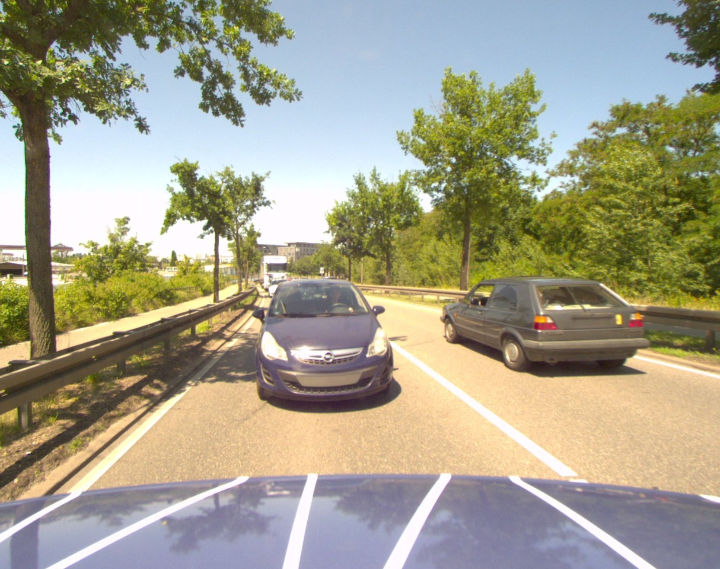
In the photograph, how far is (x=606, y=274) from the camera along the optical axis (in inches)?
755

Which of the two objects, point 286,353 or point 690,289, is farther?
point 690,289

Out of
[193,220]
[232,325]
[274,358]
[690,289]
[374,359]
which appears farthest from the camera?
[690,289]

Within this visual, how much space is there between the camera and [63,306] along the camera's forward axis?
32.4 feet

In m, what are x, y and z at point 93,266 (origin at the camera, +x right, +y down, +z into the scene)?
(-14.77, -0.95, 19.96)

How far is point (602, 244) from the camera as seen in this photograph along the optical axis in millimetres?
19963

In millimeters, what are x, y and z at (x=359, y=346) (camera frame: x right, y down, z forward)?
(-57, 727, 4724)

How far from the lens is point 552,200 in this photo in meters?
31.6

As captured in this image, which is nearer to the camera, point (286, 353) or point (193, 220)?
point (286, 353)

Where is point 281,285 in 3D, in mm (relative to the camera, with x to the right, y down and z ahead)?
(-6252, 62, 29357)

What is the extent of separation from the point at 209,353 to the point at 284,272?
35.3 m

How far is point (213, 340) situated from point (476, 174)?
1119cm

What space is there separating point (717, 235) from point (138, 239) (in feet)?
91.0

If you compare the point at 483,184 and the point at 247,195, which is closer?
the point at 483,184

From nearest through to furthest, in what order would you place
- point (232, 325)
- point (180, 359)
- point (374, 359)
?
point (374, 359) < point (180, 359) < point (232, 325)

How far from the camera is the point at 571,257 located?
27108 millimetres

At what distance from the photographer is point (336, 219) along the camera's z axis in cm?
4016

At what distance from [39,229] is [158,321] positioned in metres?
9.88

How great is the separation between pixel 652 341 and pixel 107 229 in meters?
23.9

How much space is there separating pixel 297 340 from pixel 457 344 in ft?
17.7

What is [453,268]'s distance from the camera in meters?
34.7

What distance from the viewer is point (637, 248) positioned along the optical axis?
63.2 ft

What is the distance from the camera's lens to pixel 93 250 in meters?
19.7
